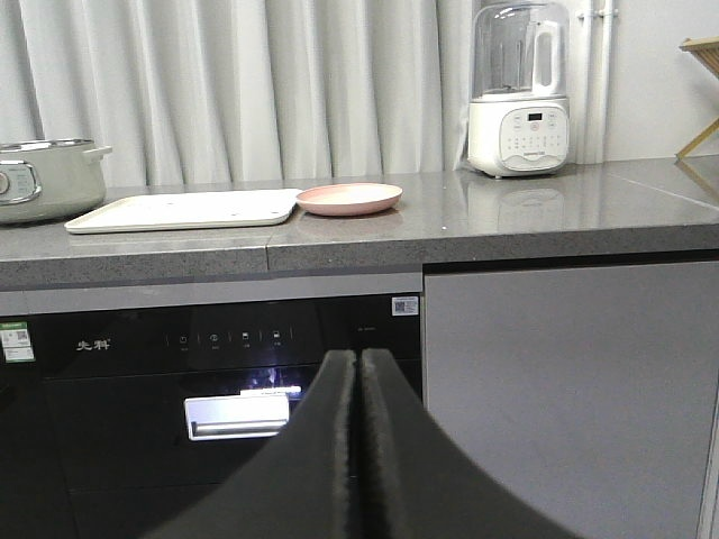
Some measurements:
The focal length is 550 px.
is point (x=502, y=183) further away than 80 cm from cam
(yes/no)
yes
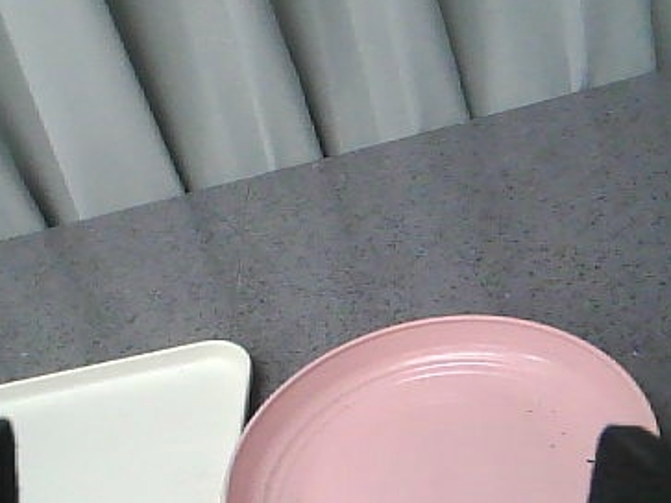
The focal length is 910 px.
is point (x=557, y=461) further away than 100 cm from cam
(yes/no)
no
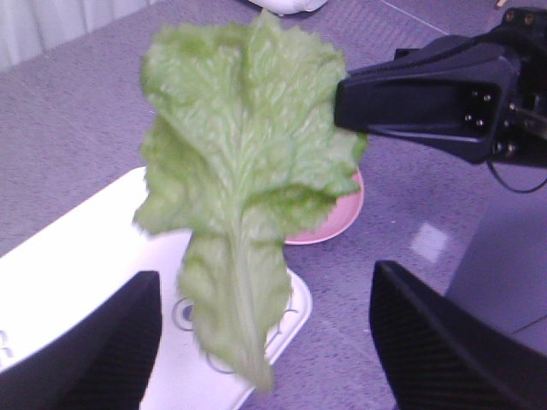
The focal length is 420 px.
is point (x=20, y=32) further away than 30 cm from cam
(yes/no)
yes
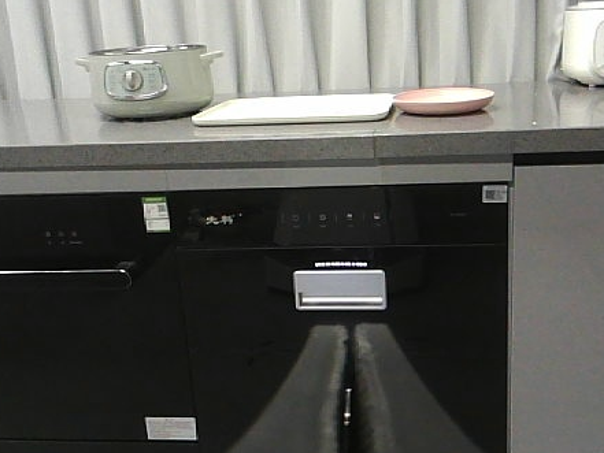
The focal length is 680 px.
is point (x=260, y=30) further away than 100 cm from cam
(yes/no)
yes
